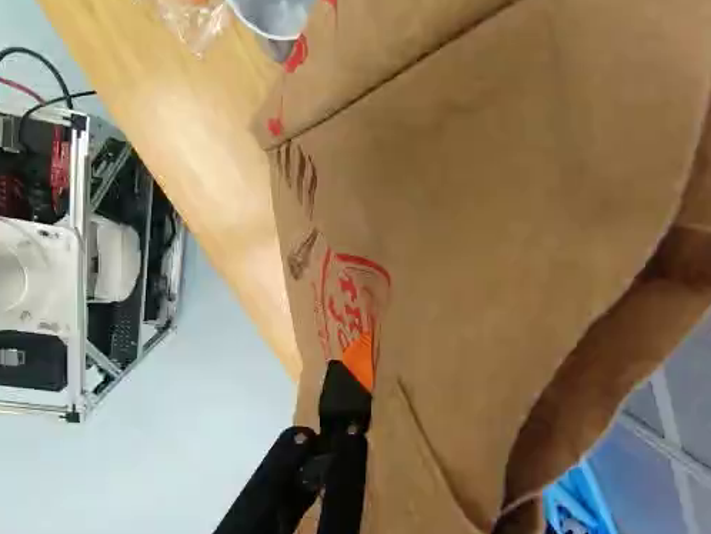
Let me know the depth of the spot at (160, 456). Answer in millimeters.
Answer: 1239 millimeters
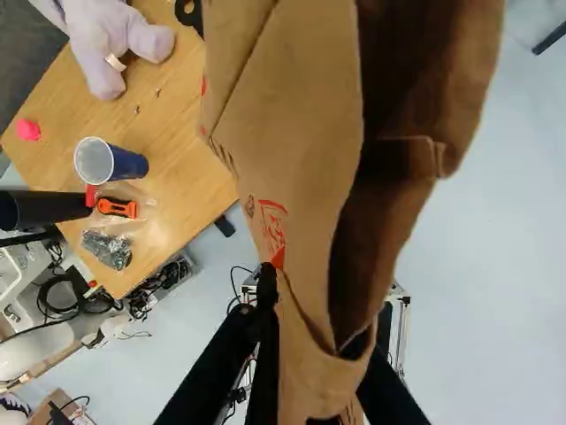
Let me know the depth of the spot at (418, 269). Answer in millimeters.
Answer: 1162 millimeters
